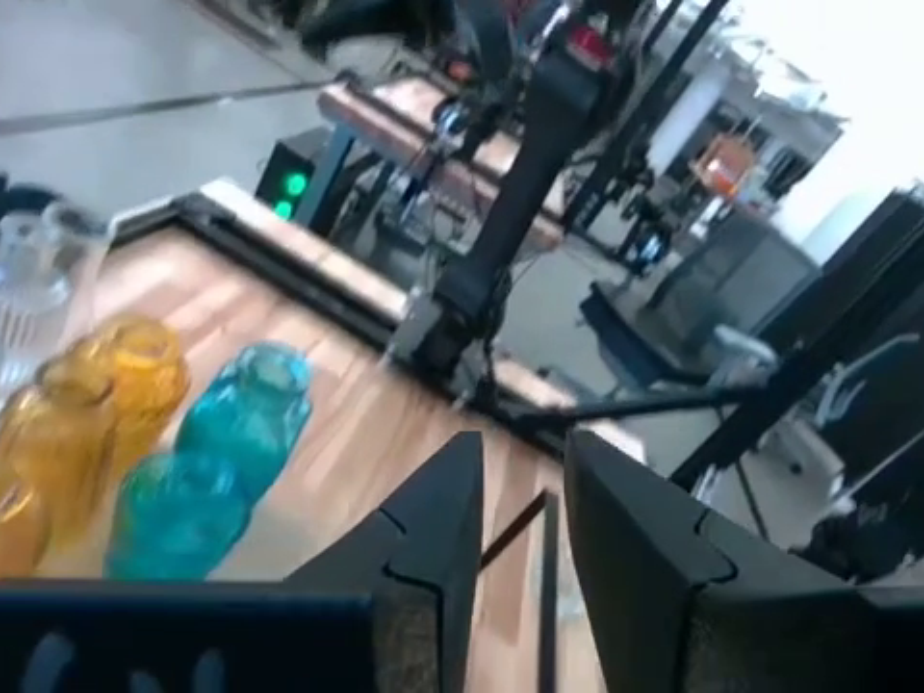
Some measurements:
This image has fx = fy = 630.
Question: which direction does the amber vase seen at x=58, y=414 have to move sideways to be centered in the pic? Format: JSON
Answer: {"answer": "right"}

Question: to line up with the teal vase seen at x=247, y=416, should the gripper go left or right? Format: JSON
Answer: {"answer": "left"}

